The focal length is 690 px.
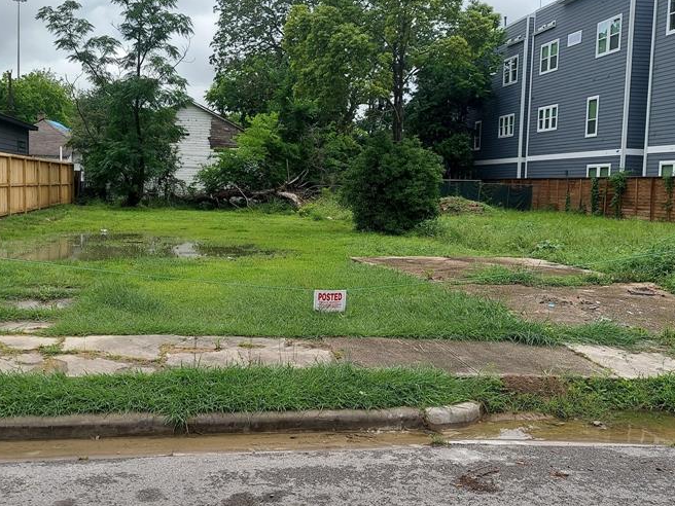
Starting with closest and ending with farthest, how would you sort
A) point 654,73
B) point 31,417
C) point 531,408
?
point 31,417 < point 531,408 < point 654,73

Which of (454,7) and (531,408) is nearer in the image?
(531,408)

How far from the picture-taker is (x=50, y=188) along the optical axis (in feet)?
88.7

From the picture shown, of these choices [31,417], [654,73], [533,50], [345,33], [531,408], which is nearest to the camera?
[31,417]

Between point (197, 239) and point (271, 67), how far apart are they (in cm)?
3102

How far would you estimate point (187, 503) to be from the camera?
3752mm

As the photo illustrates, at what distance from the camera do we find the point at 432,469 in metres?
4.37

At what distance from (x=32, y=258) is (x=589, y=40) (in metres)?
27.1

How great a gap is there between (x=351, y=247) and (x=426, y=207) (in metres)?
4.35

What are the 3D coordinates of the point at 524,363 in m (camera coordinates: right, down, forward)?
(1.73, 1.02, 6.45)

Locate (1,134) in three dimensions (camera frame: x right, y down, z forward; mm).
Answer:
(-13107, -4639, 26361)

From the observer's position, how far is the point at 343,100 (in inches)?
934

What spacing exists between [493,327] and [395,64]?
1758 centimetres

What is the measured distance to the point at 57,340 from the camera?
251 inches

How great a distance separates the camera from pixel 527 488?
4157mm

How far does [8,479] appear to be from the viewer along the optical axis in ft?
13.0

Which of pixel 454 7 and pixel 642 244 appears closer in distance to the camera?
pixel 642 244

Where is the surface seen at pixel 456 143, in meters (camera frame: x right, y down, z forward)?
(6.90, -6.39, 40.03)

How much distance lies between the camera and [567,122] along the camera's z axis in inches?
1289

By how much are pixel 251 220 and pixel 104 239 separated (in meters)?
8.74

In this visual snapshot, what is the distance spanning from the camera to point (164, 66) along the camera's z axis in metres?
30.2

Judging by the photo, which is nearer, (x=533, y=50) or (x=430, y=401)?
(x=430, y=401)

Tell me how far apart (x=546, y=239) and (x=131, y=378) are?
12.9 meters
